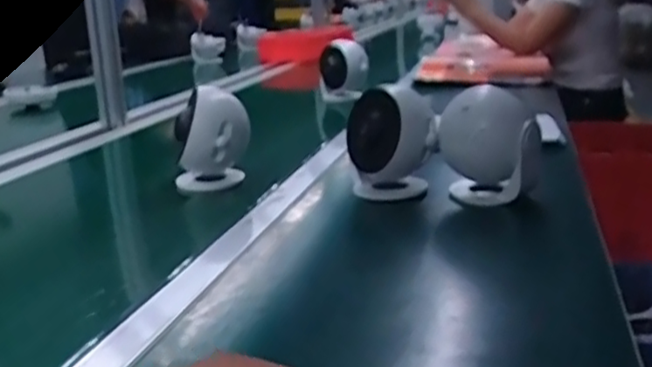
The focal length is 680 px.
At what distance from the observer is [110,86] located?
124.4 cm

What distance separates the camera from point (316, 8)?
2.393 metres

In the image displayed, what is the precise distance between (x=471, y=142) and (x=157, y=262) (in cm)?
84.9

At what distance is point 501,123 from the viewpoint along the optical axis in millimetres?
754

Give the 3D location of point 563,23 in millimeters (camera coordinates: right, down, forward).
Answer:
(662, -447, 1910)

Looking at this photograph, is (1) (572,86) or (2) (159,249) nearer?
(2) (159,249)

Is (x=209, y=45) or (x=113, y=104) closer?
(x=113, y=104)

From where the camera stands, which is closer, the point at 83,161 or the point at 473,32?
the point at 83,161

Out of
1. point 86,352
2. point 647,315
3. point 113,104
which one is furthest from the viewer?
point 647,315

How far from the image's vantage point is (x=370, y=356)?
2.070ft

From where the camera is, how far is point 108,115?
125.8cm

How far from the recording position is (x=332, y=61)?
4.868ft

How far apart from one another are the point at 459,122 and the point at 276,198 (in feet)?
0.782

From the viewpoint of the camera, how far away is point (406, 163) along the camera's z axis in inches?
31.18

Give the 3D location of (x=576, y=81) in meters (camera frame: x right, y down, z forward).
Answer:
(0.738, -0.300, 2.018)

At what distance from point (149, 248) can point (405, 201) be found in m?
0.764

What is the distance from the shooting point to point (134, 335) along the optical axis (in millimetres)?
521

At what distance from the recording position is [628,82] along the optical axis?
2011 mm

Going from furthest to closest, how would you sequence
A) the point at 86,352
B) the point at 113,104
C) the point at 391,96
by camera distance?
the point at 113,104
the point at 391,96
the point at 86,352

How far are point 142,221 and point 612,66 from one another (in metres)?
1.311

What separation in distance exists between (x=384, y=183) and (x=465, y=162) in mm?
100

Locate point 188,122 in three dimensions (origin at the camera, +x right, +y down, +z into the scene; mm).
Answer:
(-175, -77, 871)

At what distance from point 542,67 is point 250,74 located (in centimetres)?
93.8
